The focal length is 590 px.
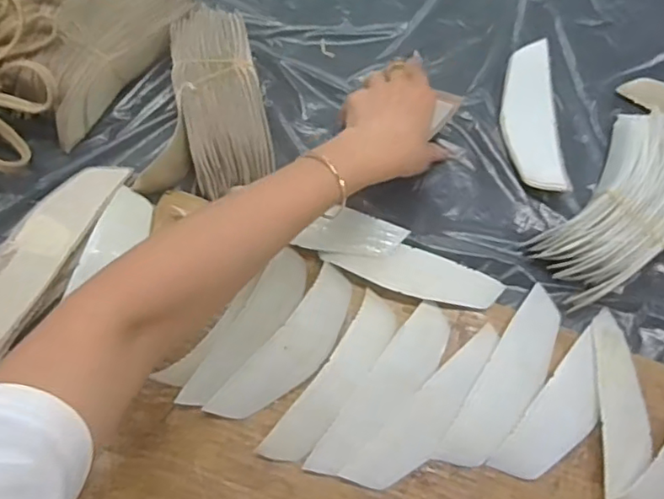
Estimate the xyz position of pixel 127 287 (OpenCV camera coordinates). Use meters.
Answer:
(-0.110, 0.020, 0.320)

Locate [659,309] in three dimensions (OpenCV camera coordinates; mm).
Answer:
(273, 50, 493)

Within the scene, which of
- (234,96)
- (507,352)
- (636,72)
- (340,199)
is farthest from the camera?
(636,72)

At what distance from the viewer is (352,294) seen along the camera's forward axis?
486 mm

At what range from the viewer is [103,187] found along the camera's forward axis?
507 millimetres

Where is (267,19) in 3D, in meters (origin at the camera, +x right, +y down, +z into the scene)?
(-0.064, -0.229, 0.590)

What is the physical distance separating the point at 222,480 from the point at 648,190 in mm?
404

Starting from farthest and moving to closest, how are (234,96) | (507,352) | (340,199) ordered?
(234,96) > (507,352) > (340,199)

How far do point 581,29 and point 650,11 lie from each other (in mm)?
79

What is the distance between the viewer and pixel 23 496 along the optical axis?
0.766ft

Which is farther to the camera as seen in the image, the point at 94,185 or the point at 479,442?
the point at 94,185

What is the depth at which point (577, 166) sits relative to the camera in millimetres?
542

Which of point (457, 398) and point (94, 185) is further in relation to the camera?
point (94, 185)

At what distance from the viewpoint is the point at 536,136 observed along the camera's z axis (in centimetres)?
55.1

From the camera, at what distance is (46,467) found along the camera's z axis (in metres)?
0.247

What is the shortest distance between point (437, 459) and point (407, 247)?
171mm

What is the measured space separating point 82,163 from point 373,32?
0.309m

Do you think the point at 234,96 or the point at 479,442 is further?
the point at 234,96

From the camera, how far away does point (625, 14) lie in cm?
61.1

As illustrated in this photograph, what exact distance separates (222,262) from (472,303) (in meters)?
0.227

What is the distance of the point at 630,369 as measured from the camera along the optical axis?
468 mm

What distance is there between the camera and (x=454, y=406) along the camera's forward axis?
1.460ft

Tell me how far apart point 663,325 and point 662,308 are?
1.5 cm
